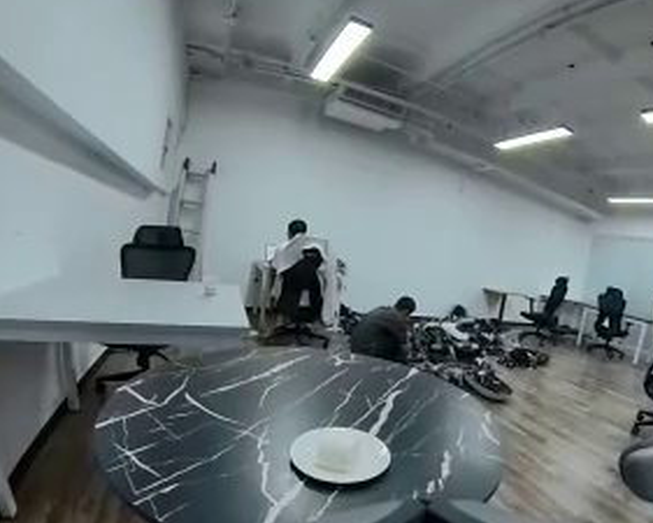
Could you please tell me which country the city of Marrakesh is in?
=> Marrakesh is in Morocco.
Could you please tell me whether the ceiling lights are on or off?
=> The ceiling lights are on.
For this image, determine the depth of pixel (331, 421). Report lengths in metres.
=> 0.62 meters
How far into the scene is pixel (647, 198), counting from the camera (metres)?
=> 4.93 meters
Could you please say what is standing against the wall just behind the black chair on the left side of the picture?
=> It is a ladder.
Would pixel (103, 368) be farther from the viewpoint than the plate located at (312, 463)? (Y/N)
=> Y
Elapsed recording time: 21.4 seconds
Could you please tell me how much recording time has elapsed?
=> The elapsed recording time is 21.4 seconds.
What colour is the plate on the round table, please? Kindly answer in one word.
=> White
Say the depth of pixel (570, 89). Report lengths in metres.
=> 3.84 meters
